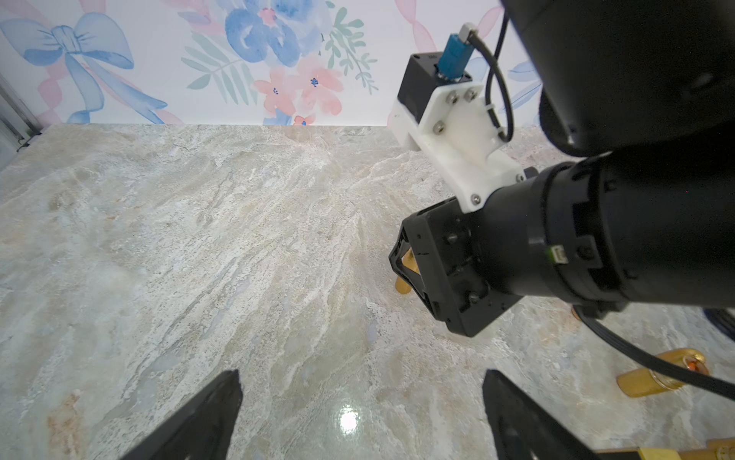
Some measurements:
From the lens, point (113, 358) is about 21.1 centimetres away.
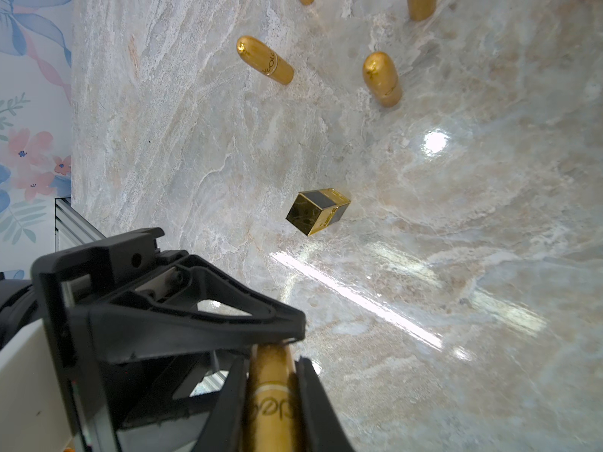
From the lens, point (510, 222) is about 20.0 centimetres away.
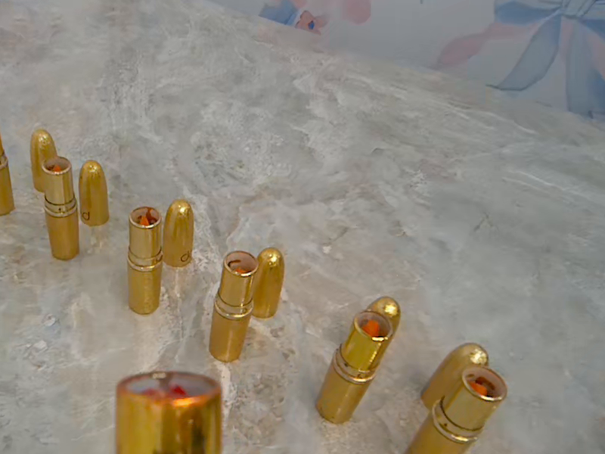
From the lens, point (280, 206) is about 38.2 centimetres away.
